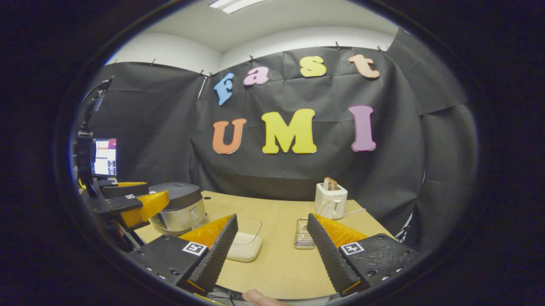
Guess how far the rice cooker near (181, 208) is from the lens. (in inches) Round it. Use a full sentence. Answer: Relative to the camera, the rice cooker near (181, 208) sits at a depth of 16 in.
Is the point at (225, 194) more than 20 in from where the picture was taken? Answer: yep
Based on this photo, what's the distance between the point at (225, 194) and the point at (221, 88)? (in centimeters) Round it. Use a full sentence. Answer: A string stretched from the point at (225, 194) to the point at (221, 88) would measure 114 cm.
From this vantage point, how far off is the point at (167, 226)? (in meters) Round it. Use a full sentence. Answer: From the viewpoint of this photo, the point at (167, 226) is 0.35 m away.
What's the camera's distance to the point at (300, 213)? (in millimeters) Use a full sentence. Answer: The depth of the point at (300, 213) is 696 mm.
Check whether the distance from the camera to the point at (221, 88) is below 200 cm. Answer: yep
